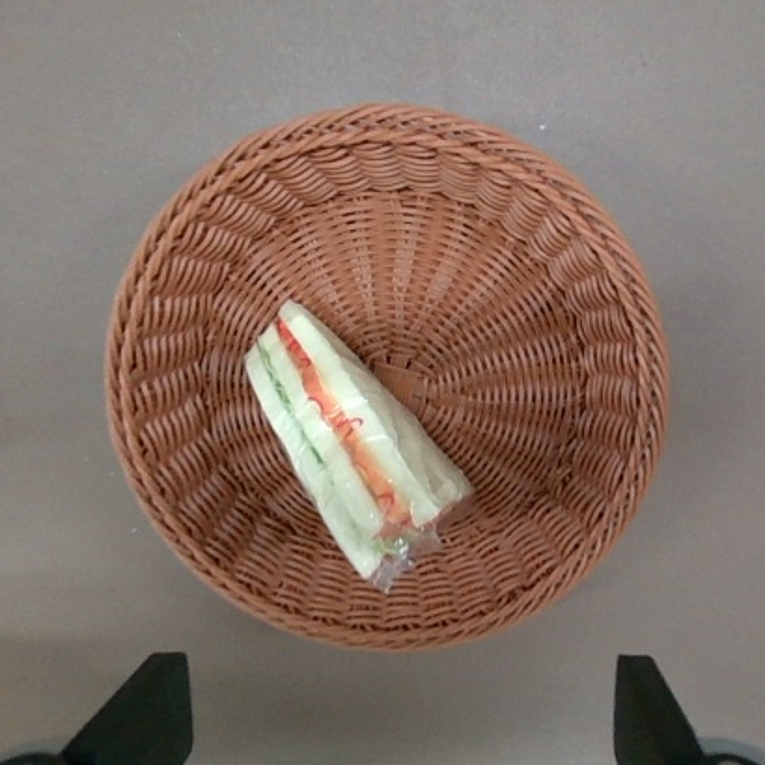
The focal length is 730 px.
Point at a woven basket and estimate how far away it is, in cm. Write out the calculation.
Pixel: (439, 241)
Edge pixels: (107, 377), (665, 377)
Span in the image = 665 - 107 = 558 px
Real span ≈ 28.6 cm
Depth = focal length · real span / span in the image = 730 · 28.6 / 558 = 37.4 cm
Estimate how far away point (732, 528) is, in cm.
46.5
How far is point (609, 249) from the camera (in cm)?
35.4
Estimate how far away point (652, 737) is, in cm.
11.6
